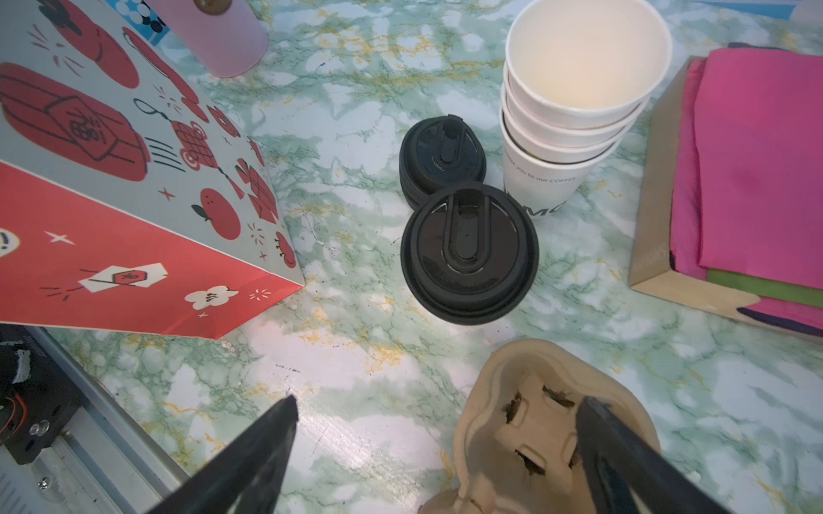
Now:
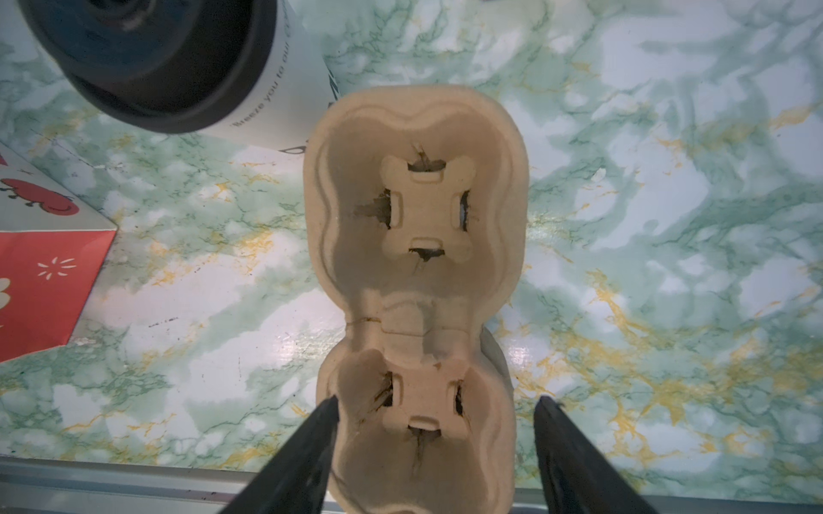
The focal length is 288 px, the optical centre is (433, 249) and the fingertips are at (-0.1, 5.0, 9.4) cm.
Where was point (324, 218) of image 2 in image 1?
[483, 406]
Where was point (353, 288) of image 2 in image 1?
[474, 468]
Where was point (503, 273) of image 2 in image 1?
out of view
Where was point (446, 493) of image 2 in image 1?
out of view
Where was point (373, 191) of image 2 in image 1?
[513, 393]
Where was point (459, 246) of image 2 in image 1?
[560, 478]
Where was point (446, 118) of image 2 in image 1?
[603, 397]
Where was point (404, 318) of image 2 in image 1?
out of view
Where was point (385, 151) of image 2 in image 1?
[533, 370]
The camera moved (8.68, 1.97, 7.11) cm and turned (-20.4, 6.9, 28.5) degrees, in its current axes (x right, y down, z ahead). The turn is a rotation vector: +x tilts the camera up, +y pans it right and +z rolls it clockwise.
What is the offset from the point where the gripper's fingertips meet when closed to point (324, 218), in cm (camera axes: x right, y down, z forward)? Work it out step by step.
In image 1: (483, 406)
Lens distortion: small
Without the rotation = (483, 406) rotated by (20.4, -6.9, -28.5) degrees = (483, 264)
Parallax in x = 483 - 324 = 159 px
Pixels from centre = 483 - 433 = 50 px
Depth = (focal length · move right - pixels from centre · move ahead) / parallax = (288 · 8.68 - 50 · 7.11) / 159 = (2499.84 - 355.5) / 159 = 2144.34 / 159 = 13.5 cm
Right of the camera ≈ -5.1 cm
Down from the camera ≈ -1.3 cm
Offset = (right, down, depth) - fingertips = (-5.1, -1.3, 13.5) - (-0.1, 5.0, 9.4) = (-5.0, -6.3, 4.1) cm
If I closed now, would that point be between the fingertips? no
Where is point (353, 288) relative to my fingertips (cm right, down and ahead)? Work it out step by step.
In image 1: (474, 468)
Lens distortion: small
Without the rotation = (474, 468) rotated by (20.4, -6.9, -28.5) degrees = (496, 308)
Parallax in x = 496 - 353 = 143 px
Pixels from centre = 496 - 433 = 63 px
Depth = (focal length · move right - pixels from centre · move ahead) / parallax = (288 · 8.68 - 63 · 7.11) / 143 = (2499.84 - 447.93) / 143 = 2051.91 / 143 = 14.3 cm
Right of the camera = (x - centre x) · depth / focal length = (353 - 433) · 14.3 / 288 = -4.0 cm
Down from the camera = (y - centre y) · depth / focal length = (288 - 249) · 14.3 / 288 = 1.9 cm
Offset = (right, down, depth) - fingertips = (-4.0, 1.9, 14.3) - (-0.1, 5.0, 9.4) = (-3.9, -3.1, 4.9) cm
If I closed now, would that point be between the fingertips? no
